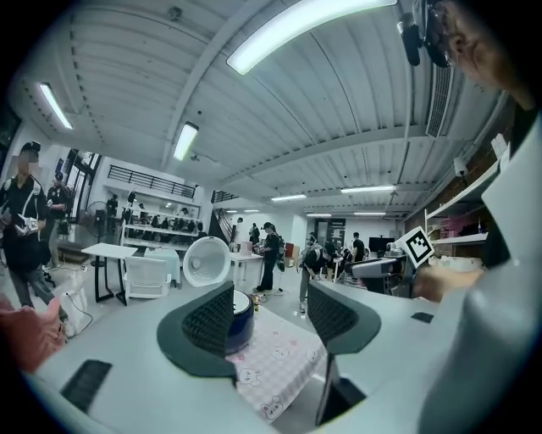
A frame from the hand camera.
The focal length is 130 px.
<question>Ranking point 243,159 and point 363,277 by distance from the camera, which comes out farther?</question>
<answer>Point 243,159, I'd say.</answer>
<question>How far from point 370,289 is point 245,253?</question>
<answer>It's about 2.66 m.</answer>
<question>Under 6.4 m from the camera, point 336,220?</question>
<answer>Yes</answer>
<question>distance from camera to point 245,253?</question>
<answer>It's 2.70 m away.</answer>
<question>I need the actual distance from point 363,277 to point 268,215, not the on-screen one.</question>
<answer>Just about 4.69 m.</answer>
